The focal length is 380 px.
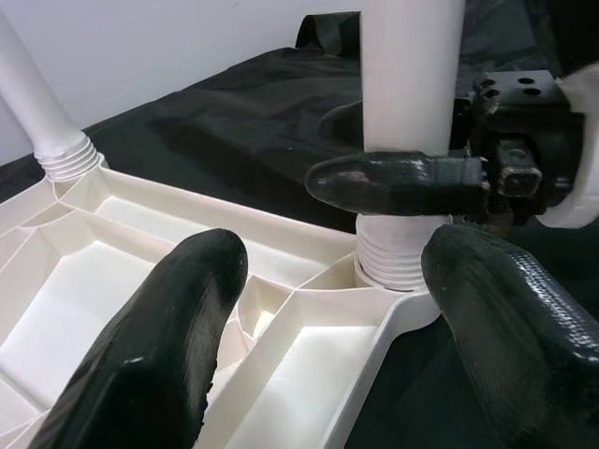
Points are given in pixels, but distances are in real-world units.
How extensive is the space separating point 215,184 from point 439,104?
0.837 ft

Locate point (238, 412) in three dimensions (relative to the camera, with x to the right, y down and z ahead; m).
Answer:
(-0.032, 0.092, 0.186)

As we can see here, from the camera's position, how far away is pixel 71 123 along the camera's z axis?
340mm

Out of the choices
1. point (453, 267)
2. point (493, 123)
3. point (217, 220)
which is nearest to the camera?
point (453, 267)

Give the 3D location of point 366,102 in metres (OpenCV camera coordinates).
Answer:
(0.027, -0.052, 0.159)

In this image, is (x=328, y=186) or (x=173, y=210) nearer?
(x=328, y=186)

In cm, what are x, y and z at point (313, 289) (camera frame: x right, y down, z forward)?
(0.5, 3.4, 20.0)

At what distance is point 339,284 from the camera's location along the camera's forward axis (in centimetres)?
21.1

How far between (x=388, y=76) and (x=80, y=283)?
0.266m

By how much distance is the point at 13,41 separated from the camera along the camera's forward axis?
0.288 metres

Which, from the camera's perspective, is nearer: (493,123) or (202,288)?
(202,288)

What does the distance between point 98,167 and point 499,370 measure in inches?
14.85

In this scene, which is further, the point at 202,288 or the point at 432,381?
the point at 432,381

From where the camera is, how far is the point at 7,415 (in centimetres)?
21.0

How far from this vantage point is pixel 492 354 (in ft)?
0.224

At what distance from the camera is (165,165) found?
407mm

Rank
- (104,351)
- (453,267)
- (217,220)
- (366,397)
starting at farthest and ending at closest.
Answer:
(217,220)
(366,397)
(453,267)
(104,351)

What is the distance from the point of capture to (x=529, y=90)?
0.479 ft

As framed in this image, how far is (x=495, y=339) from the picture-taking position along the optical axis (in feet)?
0.220

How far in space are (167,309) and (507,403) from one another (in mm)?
61

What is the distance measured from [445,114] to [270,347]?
0.138 m

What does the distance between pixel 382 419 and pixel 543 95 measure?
0.152 m

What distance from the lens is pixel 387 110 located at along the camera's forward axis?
15.1 cm
